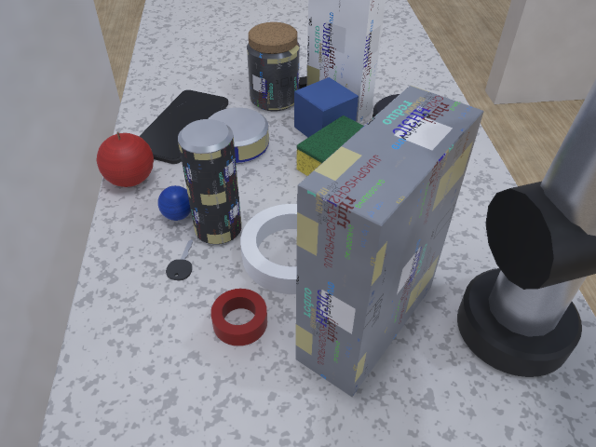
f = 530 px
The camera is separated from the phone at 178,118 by 74.1 centimeters.
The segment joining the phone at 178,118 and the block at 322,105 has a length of 21.0 centimeters.
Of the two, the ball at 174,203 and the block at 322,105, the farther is the block.
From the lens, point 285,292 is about 53.7 centimeters away.
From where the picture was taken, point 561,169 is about 36.2 centimeters away.
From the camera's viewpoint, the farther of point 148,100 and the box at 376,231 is point 148,100.
